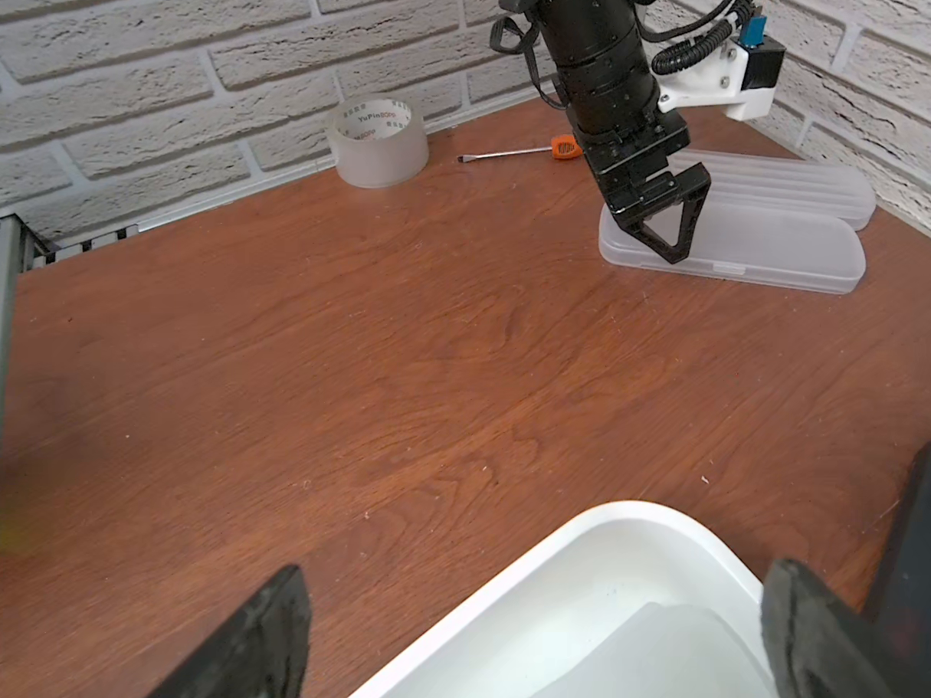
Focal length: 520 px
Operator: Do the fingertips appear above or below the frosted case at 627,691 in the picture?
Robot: above
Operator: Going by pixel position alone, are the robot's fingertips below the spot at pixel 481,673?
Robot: no
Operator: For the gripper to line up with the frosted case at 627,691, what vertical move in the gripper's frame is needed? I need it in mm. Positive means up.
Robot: -154
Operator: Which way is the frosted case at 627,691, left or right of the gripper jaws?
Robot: right
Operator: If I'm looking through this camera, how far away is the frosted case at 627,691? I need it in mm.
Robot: 224
